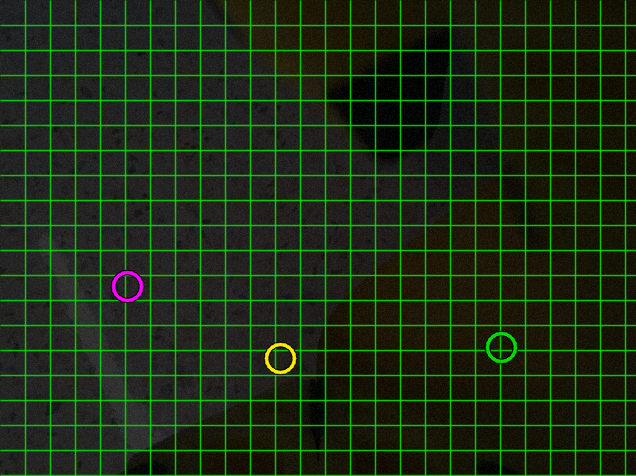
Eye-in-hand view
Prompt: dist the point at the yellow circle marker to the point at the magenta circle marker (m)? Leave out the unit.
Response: 0.046

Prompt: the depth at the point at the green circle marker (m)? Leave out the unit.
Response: 0.125

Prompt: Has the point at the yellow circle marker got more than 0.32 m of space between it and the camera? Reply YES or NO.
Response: NO

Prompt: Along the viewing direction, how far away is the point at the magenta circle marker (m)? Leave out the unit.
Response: 0.136

